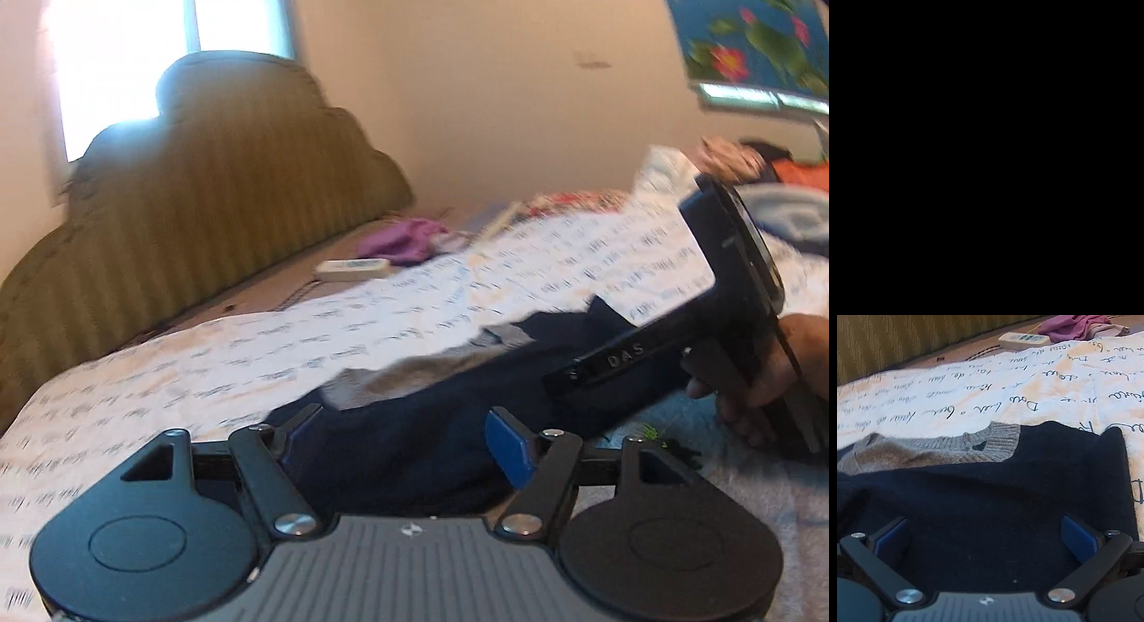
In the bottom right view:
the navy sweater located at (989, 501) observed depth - 0.166 m.
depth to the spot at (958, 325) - 0.950 m.
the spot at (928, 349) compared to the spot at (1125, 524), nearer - The spot at (1125, 524).
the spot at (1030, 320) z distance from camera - 1.108 m.
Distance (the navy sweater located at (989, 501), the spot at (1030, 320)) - 1.216 m.
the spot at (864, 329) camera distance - 0.765 m.
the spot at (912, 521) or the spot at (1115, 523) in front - The spot at (1115, 523).
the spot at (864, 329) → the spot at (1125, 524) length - 0.990 m.
